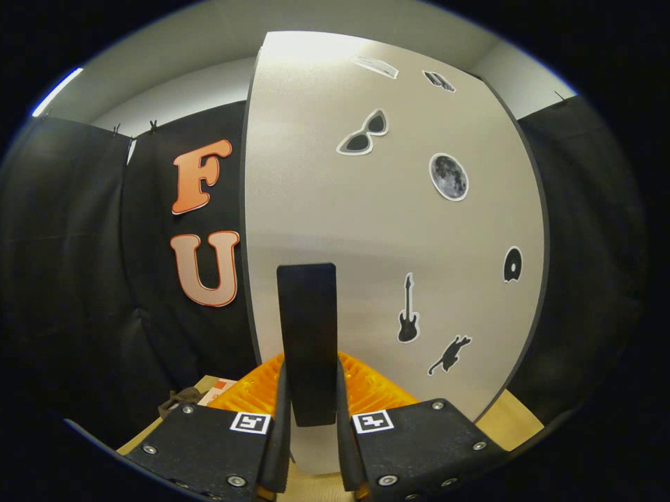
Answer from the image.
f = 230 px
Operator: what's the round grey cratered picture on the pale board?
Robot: It's a picture of the moon.
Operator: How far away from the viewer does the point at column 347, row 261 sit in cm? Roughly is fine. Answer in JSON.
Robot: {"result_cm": 16}
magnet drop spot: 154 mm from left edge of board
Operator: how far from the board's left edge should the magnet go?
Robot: 154 mm
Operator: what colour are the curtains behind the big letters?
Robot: Black
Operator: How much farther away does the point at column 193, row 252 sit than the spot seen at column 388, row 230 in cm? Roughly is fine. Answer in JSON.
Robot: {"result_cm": 58}
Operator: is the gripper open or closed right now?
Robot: It's mostly closed, with its fingers around a dark rectangular block.
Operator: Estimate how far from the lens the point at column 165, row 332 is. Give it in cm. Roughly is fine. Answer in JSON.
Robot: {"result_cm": 72}
